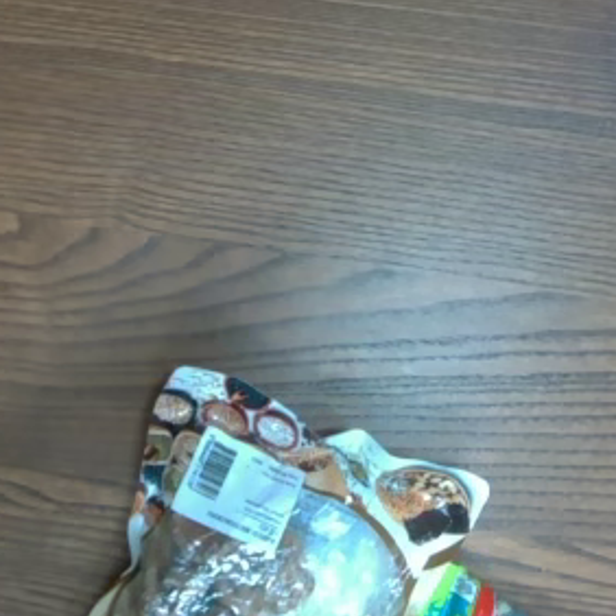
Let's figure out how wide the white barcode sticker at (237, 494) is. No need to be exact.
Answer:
5cm
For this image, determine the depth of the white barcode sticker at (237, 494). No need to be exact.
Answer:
31cm
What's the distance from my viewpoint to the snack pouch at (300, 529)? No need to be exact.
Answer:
30cm
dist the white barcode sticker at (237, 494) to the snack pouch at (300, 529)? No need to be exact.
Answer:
3cm
